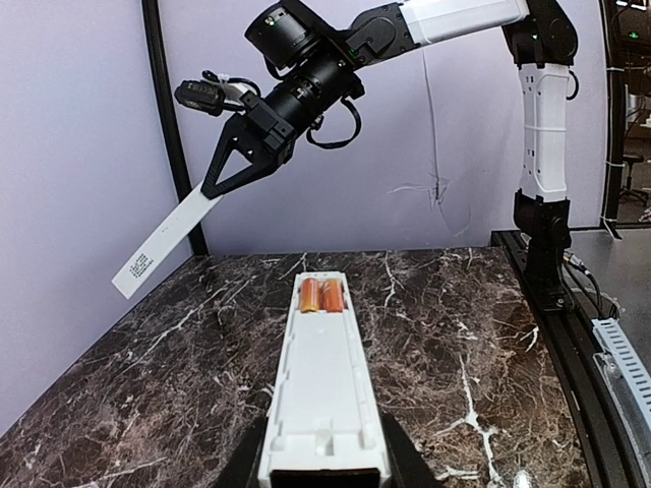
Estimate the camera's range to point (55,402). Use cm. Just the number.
38
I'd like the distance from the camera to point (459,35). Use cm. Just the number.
32
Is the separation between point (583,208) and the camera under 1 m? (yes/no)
Yes
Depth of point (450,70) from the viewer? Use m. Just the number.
0.60
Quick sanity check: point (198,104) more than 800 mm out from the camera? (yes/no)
No
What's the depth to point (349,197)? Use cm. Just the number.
76
